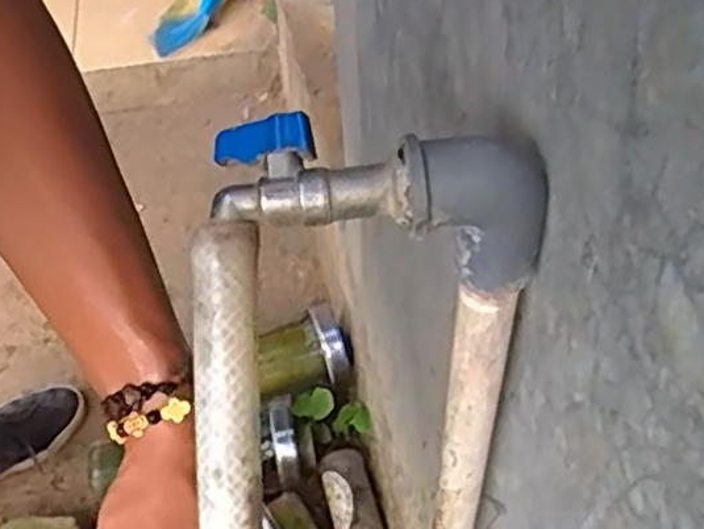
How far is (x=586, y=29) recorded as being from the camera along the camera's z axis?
0.225 metres

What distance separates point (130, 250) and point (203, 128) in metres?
1.337

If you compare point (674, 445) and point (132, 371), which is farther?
point (132, 371)

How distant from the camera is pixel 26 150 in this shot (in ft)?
1.143

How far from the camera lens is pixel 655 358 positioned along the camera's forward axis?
0.214m

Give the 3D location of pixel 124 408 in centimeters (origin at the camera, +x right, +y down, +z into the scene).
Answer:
(-9.7, 6.2, 36.1)

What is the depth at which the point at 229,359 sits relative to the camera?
0.254 m

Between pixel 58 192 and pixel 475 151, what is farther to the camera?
pixel 58 192

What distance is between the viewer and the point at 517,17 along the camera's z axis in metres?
0.284

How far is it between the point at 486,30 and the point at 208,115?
138.2 centimetres

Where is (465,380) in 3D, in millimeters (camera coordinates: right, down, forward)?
(46, 47, 346)

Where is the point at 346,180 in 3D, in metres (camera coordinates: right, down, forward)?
(-0.002, -0.026, 0.263)

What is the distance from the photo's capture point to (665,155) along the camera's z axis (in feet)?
0.634

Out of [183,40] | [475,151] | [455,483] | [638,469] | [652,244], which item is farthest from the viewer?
[183,40]

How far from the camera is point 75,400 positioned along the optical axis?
1.196 meters

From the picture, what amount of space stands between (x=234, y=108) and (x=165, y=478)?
137.8 centimetres

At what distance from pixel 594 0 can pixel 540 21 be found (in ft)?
0.151

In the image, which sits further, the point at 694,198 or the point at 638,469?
the point at 638,469

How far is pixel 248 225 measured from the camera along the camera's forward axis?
0.259m

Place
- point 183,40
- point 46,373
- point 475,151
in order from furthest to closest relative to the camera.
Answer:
point 183,40 > point 46,373 > point 475,151

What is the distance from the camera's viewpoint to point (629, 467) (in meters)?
0.244

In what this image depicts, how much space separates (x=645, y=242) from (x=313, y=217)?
101 mm

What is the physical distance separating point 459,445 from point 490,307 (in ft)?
0.330
